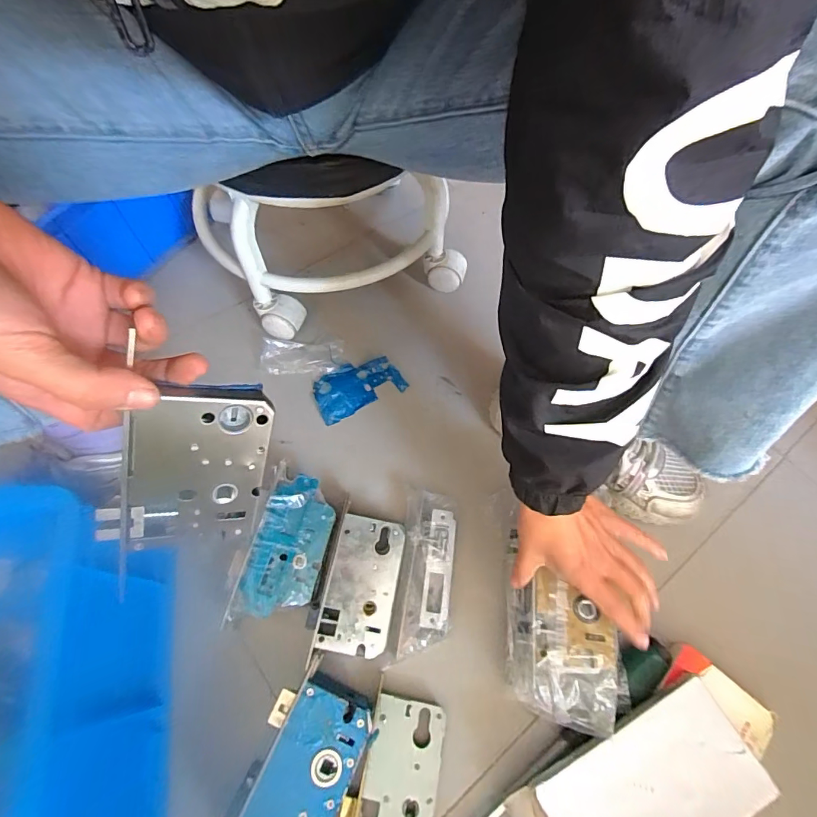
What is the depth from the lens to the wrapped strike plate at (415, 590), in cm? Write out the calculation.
Opposite edges: (426, 491), (399, 663)
Actual span parallel to the image plane: about 17.8 cm
Span in pixels = sqrt((426 - 399)^2 + (663 - 491)^2) = 174 px
Focal length: about 450 px
Depth = focal length * actual span / span in pixels = 450 * 17.8 / 174 = 46.0 cm
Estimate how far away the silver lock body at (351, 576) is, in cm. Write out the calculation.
Opposite edges: (371, 517), (346, 656)
Actual span parallel to the image plane: about 13.8 cm
Span in pixels = sqrt((371 - 346)^2 + (656 - 517)^2) = 141 px
Depth = focal length * actual span / span in pixels = 450 * 13.8 / 141 = 44.0 cm
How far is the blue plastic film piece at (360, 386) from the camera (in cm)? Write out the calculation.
Opposite edges: (316, 407), (397, 369)
Actual span parallel to the image plane: about 11.3 cm
Span in pixels = sqrt((397 - 316)^2 + (407 - 369)^2) = 89 px
Depth = focal length * actual span / span in pixels = 450 * 11.3 / 89 = 57.1 cm
